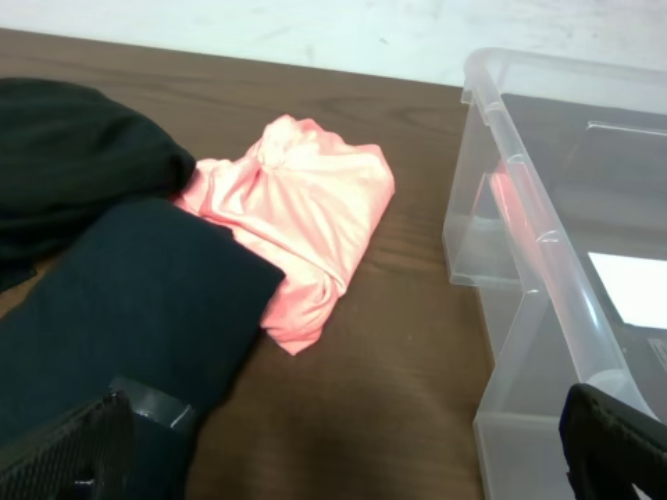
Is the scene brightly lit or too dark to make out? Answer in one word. Bright
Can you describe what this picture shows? Two dark pieces of fabric and a crumpled pink cloth lie on a brown wood-look surface beside a clear bin, with black gripper fingers at the bottom corners.
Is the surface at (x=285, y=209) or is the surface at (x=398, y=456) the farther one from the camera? The surface at (x=285, y=209).
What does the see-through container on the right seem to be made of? It seems to be made of clear plastic.
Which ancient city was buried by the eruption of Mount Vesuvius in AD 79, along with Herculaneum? Pompeii
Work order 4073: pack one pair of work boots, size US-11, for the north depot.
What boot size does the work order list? US-11
